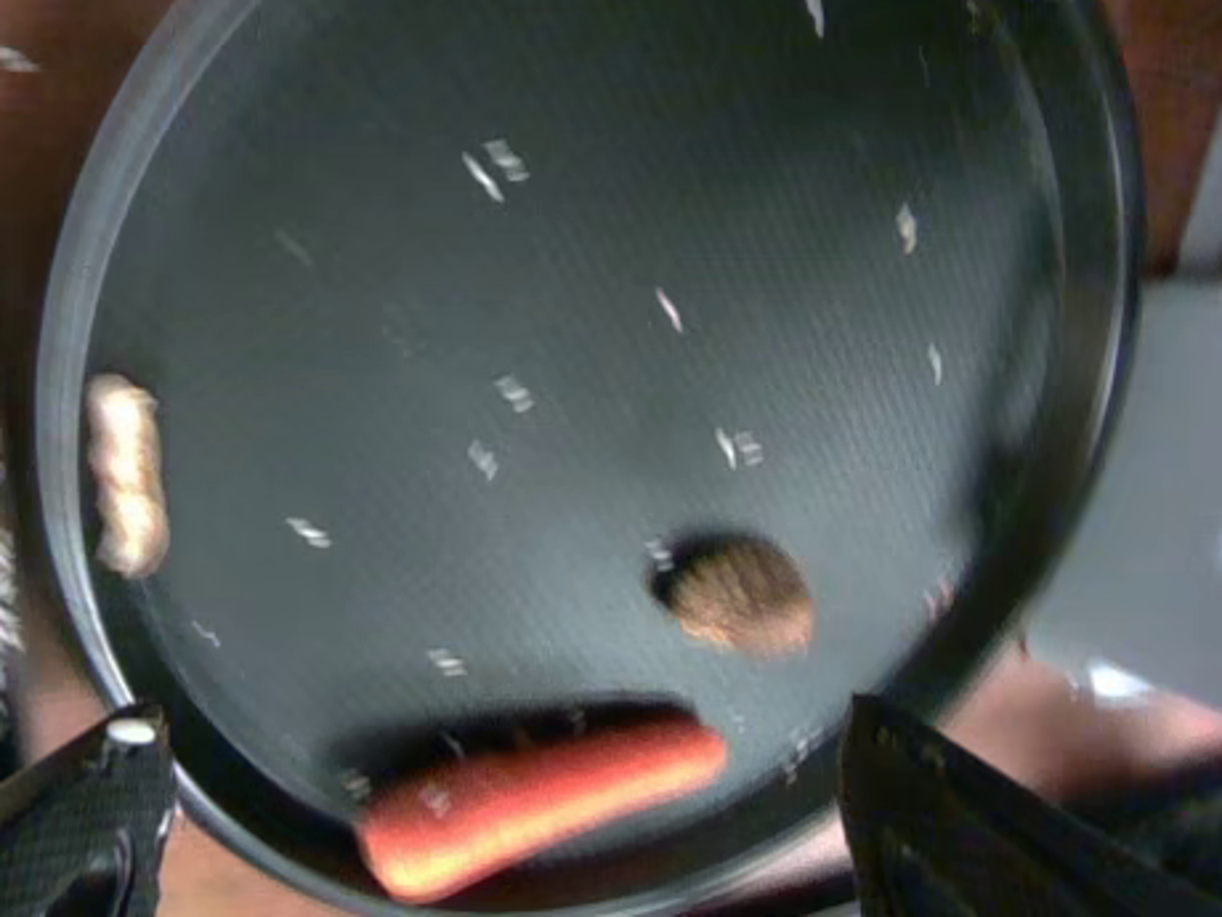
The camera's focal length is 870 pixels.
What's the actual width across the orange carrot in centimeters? 3.0 centimetres.
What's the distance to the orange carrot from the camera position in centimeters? 25.9 centimetres.
